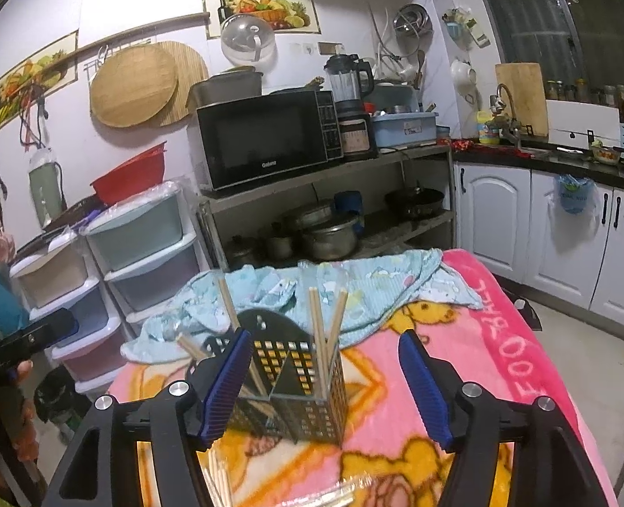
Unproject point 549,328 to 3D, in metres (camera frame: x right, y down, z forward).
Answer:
(1.111, 0.338, 0.903)

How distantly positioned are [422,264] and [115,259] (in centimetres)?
86.9

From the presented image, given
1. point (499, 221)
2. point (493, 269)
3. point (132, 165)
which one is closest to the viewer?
point (132, 165)

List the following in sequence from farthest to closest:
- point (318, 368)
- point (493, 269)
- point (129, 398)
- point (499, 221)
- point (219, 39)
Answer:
point (493, 269)
point (499, 221)
point (219, 39)
point (129, 398)
point (318, 368)

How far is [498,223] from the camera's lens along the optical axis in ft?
3.741

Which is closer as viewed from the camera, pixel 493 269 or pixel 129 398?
pixel 129 398

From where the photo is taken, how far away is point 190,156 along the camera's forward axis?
1.016 meters

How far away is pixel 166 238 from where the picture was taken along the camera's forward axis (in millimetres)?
766

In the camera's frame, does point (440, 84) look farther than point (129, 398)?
Yes

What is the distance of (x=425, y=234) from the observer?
56.84 inches

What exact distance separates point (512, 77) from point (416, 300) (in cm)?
164.9

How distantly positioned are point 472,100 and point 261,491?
2050mm

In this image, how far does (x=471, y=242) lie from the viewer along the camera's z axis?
52.71 inches

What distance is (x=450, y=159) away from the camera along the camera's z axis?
1222 mm

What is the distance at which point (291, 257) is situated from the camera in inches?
45.49

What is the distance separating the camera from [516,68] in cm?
102.9

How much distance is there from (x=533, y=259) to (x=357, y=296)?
1.098m

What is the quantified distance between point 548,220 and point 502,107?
0.621 m

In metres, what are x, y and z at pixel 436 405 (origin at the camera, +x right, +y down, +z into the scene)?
(0.038, 0.047, 0.069)

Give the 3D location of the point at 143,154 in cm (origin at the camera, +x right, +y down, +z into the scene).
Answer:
(-61.1, -36.3, 82.2)

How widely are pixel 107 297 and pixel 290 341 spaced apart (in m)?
0.797

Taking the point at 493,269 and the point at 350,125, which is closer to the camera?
the point at 350,125

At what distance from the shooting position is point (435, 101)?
4.665 ft
